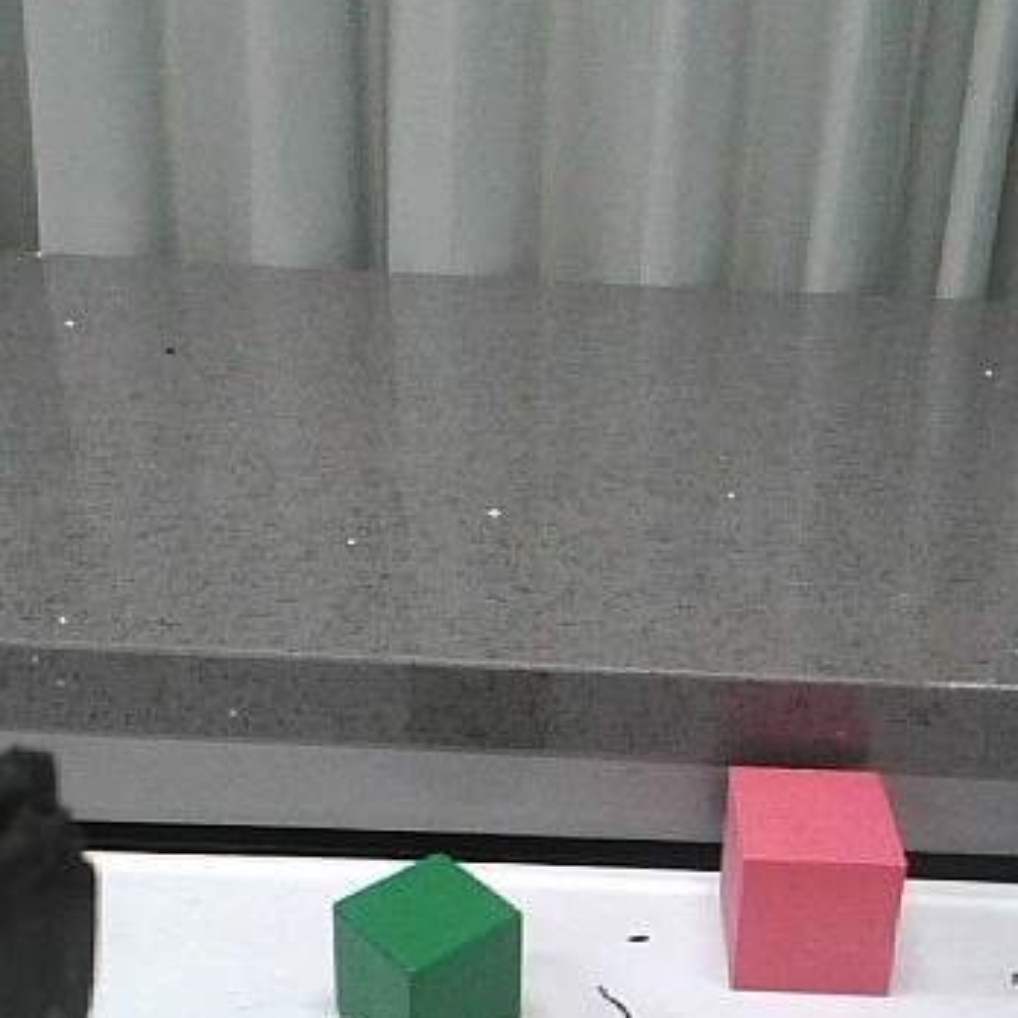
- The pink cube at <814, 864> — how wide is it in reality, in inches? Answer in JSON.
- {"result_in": 2.5}
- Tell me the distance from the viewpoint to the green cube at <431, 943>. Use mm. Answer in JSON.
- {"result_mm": 478}
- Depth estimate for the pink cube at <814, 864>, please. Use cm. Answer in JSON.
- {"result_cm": 51.0}
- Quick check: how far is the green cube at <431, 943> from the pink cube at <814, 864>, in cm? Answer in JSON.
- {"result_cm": 13.7}
